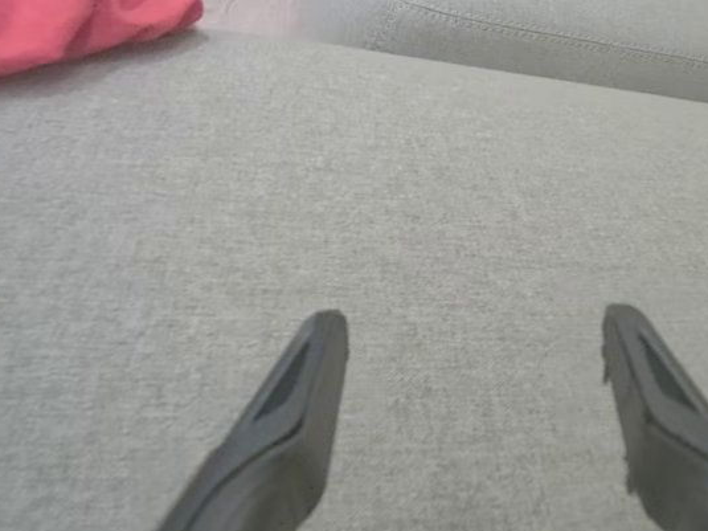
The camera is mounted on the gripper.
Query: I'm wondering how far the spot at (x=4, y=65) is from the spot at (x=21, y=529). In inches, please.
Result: approx. 6.9 in
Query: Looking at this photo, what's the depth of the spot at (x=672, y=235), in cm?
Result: approx. 22.2 cm
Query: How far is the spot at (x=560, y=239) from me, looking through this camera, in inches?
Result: approx. 8.4 in
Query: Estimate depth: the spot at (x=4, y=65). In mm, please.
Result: approx. 246 mm
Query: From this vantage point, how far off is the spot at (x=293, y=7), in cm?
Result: approx. 132.2 cm
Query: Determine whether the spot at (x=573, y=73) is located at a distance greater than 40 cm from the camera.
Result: yes
